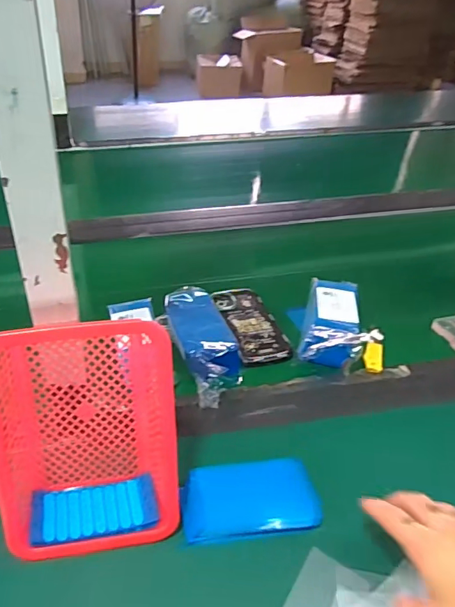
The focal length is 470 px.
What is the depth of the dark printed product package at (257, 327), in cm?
68.8
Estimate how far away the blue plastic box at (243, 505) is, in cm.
46.8
